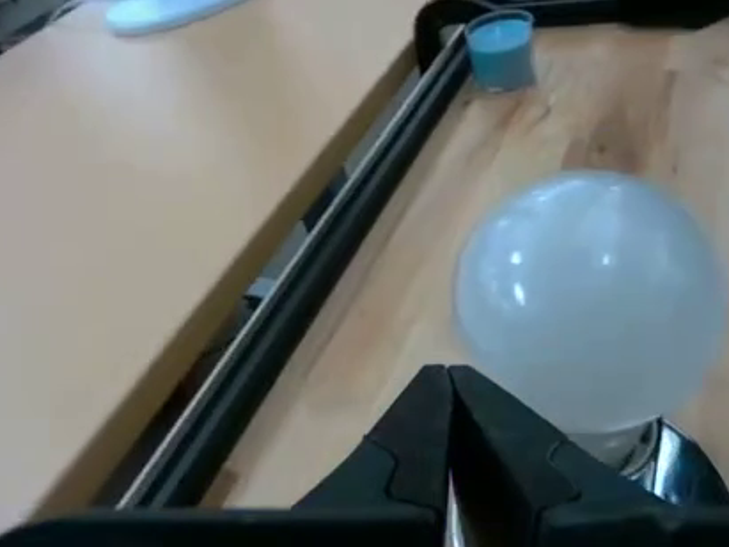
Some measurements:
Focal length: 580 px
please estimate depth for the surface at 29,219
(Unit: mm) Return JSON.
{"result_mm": 504}

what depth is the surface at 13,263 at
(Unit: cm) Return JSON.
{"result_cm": 45.6}

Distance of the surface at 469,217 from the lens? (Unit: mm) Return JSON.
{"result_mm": 351}

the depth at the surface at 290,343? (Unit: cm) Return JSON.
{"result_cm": 31.2}

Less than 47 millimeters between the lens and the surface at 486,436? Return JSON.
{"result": false}

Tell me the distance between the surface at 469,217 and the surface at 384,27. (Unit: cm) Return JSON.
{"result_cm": 32.0}

